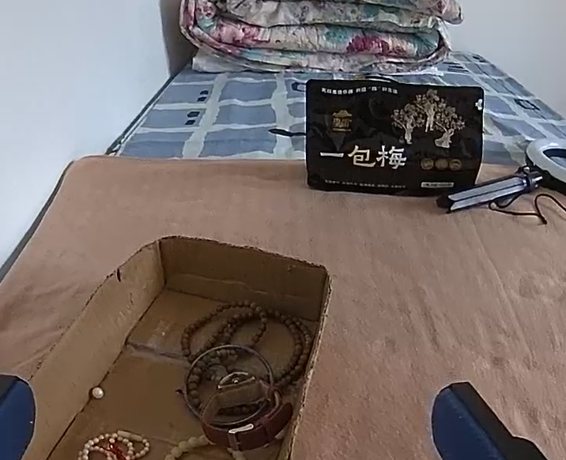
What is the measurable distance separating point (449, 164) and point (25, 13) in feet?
1.93

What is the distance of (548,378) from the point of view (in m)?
0.38

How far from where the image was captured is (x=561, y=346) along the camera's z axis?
0.41 metres

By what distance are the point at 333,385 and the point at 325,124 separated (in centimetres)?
35.0

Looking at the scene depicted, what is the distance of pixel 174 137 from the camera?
85.3 centimetres

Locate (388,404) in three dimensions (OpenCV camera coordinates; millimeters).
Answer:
(85, 135, 361)

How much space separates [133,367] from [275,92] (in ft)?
2.69

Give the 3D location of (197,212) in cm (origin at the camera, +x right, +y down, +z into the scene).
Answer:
(-10.6, -2.2, 60.0)

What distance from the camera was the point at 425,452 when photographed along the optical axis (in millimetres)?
321

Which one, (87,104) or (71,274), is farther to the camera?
(87,104)

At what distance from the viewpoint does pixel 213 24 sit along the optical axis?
1.16 m

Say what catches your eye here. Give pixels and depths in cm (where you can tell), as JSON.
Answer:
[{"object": "black snack bag", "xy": [393, 133], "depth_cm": 61.2}, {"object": "brown leather band", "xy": [250, 431]}, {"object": "shallow cardboard tray", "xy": [110, 322], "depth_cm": 38.1}, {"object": "single pearl", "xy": [95, 393], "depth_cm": 34.7}, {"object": "folded floral quilt", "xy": [314, 10], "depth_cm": 117.4}, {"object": "metal bangle", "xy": [227, 372]}]

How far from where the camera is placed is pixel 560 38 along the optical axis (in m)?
1.61

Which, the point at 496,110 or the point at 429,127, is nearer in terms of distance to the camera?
the point at 429,127

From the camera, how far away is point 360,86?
0.59 m

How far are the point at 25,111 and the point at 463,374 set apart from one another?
578 mm

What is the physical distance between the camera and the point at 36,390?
291 mm

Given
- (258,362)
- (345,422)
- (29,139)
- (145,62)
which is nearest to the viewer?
(345,422)
